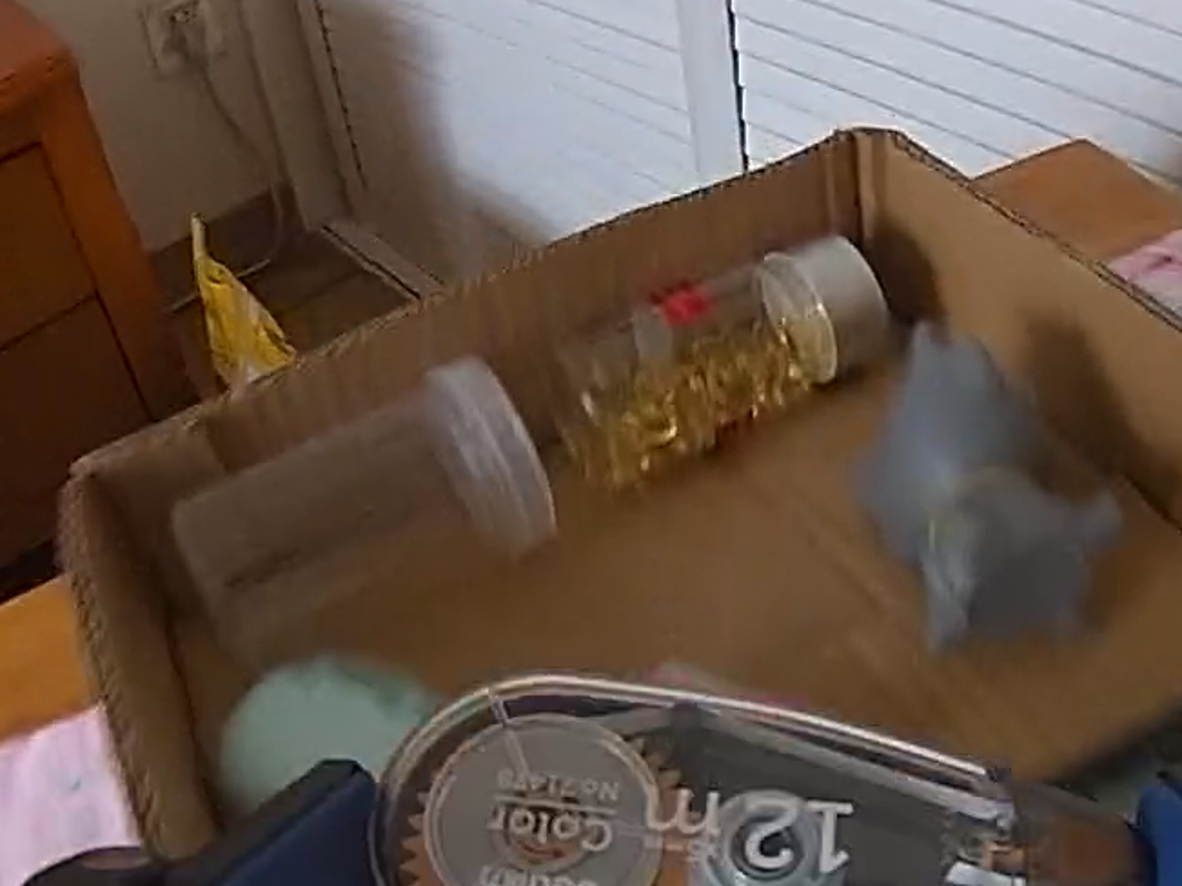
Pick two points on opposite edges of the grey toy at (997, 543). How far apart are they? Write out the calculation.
Real span: about 6.4 cm
Endpoints: (888, 417), (1070, 627)
Span in the image = sqrt((1070 - 888)^2 + (627 - 417)^2) = 278 px
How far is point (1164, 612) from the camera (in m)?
0.315
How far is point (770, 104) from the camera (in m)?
0.811
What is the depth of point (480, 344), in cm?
35.3
